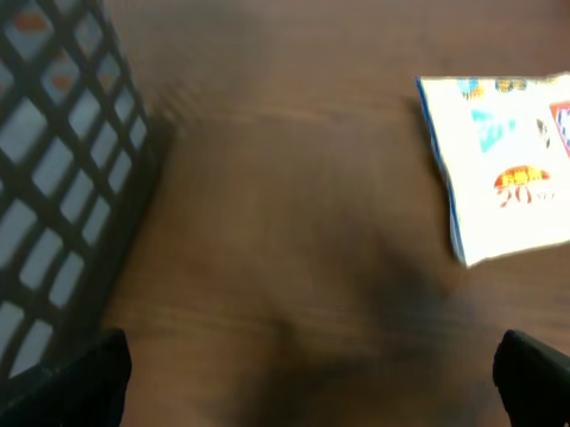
What's the remaining forward stroke to the grey basket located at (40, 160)? A rough figure will do.

around 9 centimetres

What's the lateral misalignment of the grey basket relative to the jaws? A rough figure will do.

left: 11 centimetres

